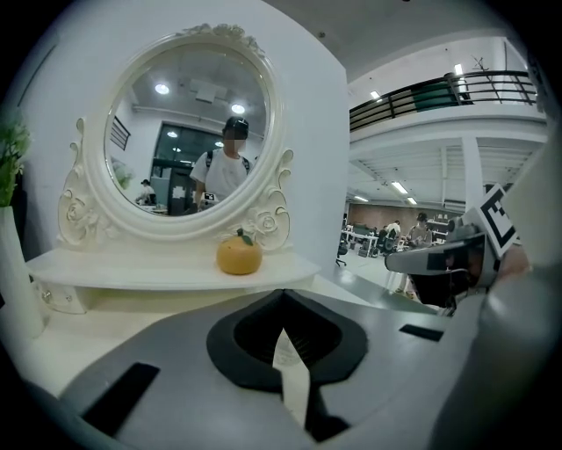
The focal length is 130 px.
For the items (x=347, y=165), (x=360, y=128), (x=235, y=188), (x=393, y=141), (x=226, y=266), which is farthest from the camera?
(x=360, y=128)

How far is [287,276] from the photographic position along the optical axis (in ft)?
0.904

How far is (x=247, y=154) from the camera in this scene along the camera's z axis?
0.326 m

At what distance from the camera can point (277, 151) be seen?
0.339 metres

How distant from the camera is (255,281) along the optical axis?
0.240m

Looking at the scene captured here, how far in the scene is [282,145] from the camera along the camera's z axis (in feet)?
1.130

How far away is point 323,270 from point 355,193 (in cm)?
465.2

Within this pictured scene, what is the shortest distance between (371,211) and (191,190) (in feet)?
19.184

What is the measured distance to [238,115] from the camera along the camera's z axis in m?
0.313

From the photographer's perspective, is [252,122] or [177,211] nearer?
[177,211]

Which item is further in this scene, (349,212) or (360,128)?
(349,212)

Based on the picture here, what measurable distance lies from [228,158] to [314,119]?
0.401 meters

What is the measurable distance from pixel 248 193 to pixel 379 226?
5688 mm

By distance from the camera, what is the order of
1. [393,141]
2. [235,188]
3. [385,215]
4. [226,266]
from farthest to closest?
[385,215], [393,141], [235,188], [226,266]

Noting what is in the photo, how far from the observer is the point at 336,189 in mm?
573

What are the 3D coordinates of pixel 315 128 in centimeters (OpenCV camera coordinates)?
(13.7, -38.9, 46.2)

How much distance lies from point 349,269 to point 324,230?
123.71 inches

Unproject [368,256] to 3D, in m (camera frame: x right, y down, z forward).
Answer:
(3.271, 1.204, 4.434)

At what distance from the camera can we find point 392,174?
10.361 ft

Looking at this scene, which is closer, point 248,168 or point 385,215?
point 248,168

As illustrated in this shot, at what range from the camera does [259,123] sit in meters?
0.335

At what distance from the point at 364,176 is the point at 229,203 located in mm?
4418

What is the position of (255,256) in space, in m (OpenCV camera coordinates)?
(-0.055, 0.065, 0.265)
